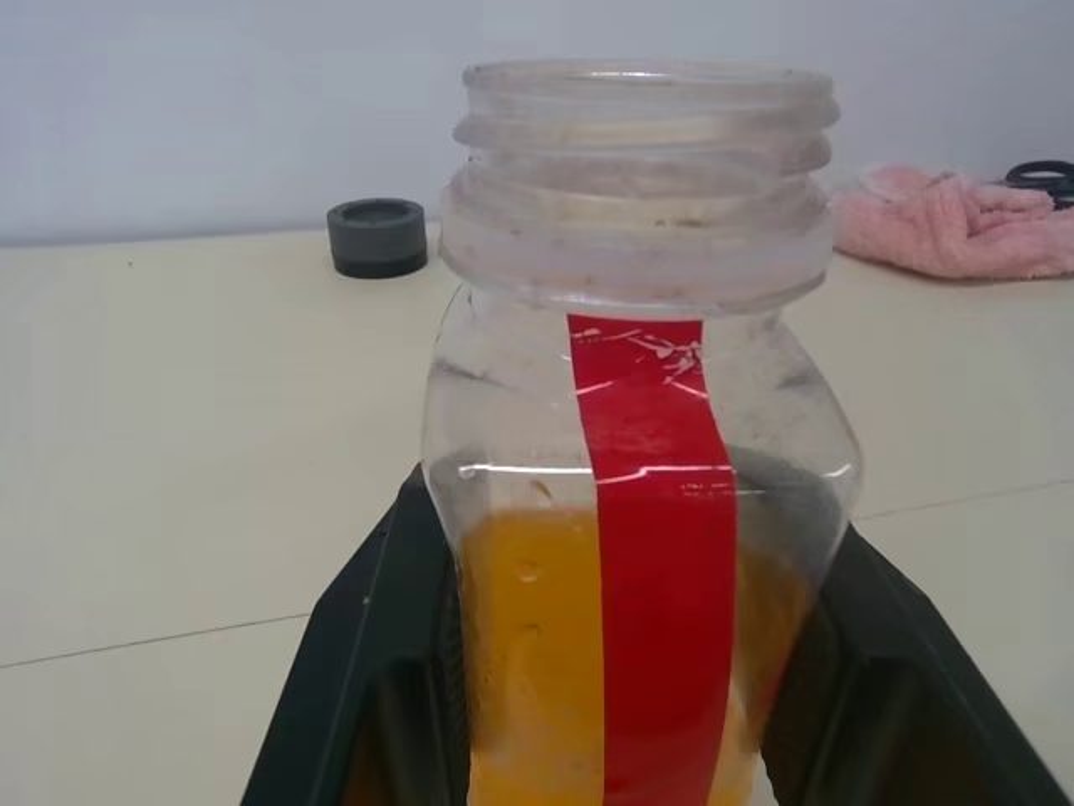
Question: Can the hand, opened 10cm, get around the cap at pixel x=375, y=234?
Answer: Yes.

